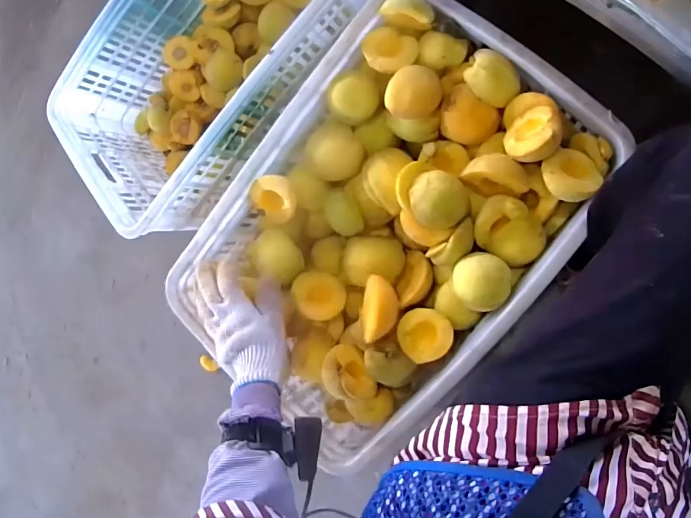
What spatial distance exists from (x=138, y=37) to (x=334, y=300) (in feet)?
1.946

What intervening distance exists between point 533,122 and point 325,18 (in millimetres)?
309

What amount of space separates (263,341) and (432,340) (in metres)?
0.190

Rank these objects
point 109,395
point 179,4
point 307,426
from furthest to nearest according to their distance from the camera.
point 109,395 > point 179,4 > point 307,426

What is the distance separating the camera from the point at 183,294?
0.618m

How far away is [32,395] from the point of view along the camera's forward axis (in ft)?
3.702

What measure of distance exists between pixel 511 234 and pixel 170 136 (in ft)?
2.116

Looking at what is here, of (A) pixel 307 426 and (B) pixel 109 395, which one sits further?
(B) pixel 109 395

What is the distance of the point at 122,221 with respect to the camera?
642mm

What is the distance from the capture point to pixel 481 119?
485 millimetres

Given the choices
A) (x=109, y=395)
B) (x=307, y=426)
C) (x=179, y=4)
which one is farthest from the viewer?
(x=109, y=395)

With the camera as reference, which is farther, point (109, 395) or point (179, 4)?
point (109, 395)

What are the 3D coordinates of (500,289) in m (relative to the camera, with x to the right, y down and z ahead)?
(0.161, 0.034, 0.470)

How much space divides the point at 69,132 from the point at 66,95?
76 millimetres

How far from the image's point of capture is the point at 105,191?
25.83 inches

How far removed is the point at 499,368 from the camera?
373mm

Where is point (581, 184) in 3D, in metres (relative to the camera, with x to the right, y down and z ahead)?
(0.248, -0.072, 0.443)

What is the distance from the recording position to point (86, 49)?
66.5 cm

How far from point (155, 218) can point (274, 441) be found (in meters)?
0.367

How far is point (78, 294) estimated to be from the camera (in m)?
1.021

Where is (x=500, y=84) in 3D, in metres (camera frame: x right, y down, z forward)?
(0.172, -0.186, 0.466)

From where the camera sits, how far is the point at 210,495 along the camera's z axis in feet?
1.227
